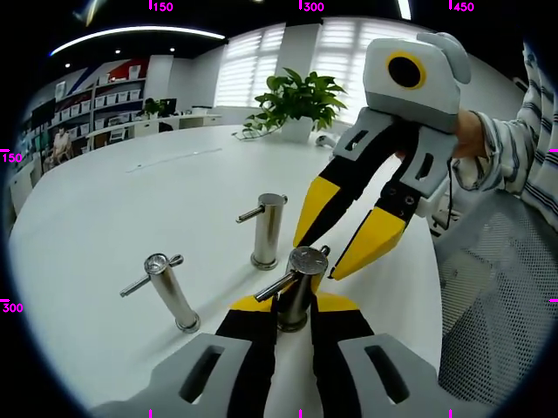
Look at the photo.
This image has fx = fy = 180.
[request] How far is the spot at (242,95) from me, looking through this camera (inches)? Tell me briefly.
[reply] Roughly 115in.
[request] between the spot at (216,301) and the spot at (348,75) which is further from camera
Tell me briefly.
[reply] The spot at (348,75).
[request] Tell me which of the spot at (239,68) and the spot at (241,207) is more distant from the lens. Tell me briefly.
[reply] That's the spot at (239,68).
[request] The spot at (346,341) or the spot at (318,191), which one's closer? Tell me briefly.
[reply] Closer: the spot at (346,341)
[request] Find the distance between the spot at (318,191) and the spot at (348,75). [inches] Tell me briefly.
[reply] approx 103in
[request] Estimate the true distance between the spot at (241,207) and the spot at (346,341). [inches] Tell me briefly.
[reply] It comes to 8in.
